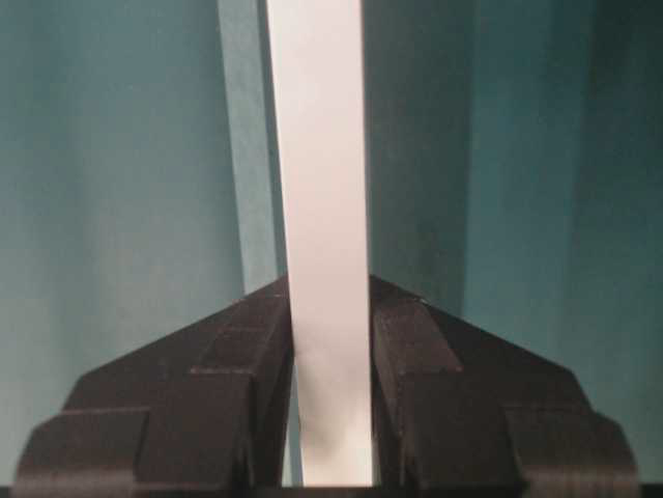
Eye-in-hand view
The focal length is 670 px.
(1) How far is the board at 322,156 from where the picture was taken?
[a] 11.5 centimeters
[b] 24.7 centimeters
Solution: [a] 11.5 centimeters
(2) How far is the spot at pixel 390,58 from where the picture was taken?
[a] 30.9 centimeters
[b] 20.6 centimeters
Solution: [b] 20.6 centimeters
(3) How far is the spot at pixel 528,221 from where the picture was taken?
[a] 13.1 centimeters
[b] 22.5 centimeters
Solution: [b] 22.5 centimeters
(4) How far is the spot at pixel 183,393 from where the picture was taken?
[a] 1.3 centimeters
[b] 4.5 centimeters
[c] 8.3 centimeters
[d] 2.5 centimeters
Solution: [c] 8.3 centimeters
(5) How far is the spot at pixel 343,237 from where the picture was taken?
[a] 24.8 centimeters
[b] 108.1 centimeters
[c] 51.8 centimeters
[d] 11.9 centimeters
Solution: [d] 11.9 centimeters
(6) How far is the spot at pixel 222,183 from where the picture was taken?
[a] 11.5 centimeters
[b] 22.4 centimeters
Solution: [b] 22.4 centimeters
